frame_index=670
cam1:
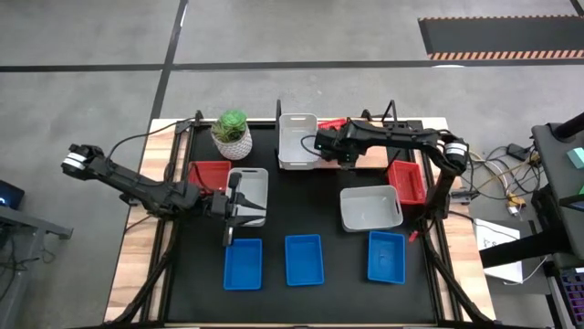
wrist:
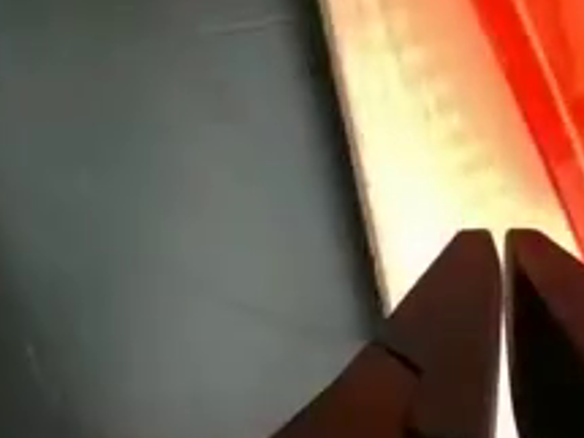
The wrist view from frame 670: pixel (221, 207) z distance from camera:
206 mm
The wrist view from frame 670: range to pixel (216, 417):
231 mm
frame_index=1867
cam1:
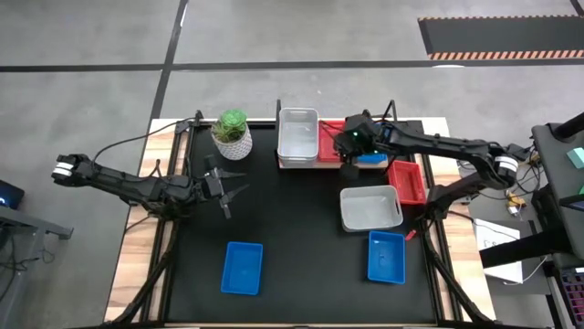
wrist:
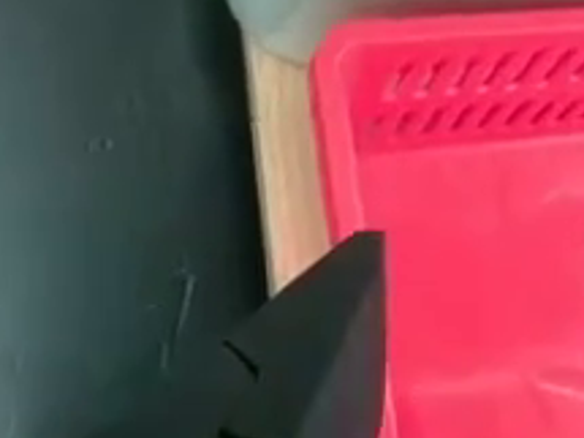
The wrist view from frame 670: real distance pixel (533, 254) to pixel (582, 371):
26 mm
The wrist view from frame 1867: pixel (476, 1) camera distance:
160 mm
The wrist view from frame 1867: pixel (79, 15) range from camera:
259 mm
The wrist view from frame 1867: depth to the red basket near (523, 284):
227 mm
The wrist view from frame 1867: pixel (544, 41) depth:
166 mm
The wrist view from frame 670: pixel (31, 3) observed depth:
180 mm
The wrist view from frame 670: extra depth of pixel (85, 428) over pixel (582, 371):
157 mm
